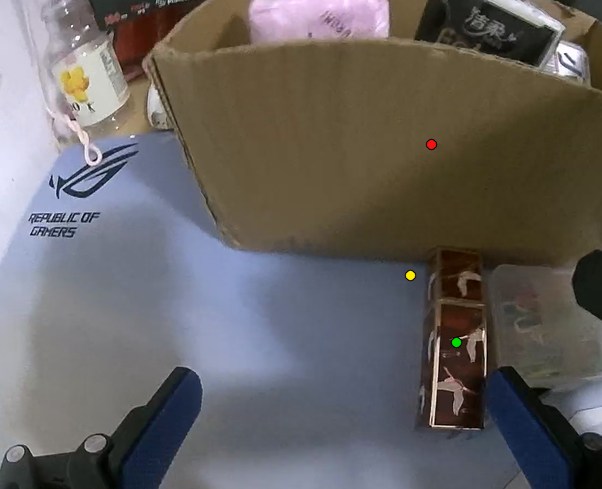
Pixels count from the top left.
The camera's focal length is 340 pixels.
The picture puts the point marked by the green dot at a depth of 10.8 centimetres.
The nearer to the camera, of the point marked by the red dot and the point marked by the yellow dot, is the point marked by the red dot.
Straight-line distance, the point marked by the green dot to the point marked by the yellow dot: 4.6 centimetres.
